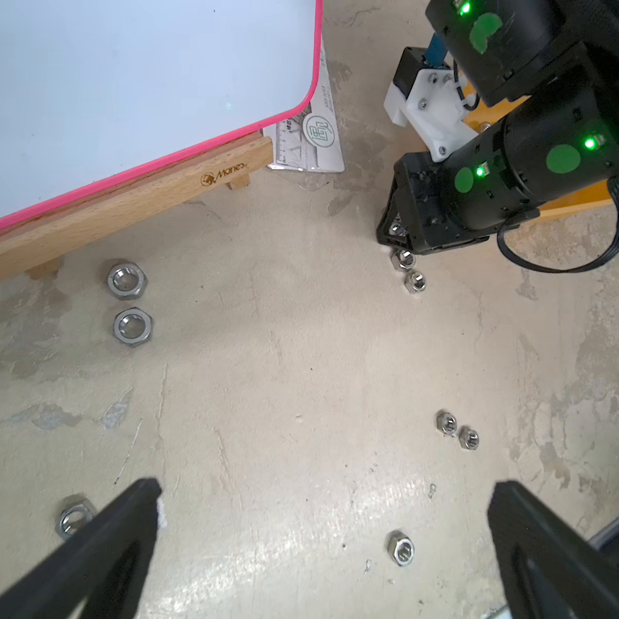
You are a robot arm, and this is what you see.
<question>Work out how far left or right the plastic-wrapped card at column 311, row 139 is from the claw. Measure in centimeters.</question>
<answer>Left: 2.1 centimeters</answer>
<question>How should the jaws travel relative to themselves to get to the wooden stand at column 119, row 209 in centimeters?</question>
<answer>Left: 13.0 centimeters, up: 3.9 centimeters, forward: 15.0 centimeters</answer>
<question>Suppose you drive the end effector forward by 60 centimeters. Would you still come up short of the plastic-wrapped card at column 311, row 139?</question>
<answer>No</answer>
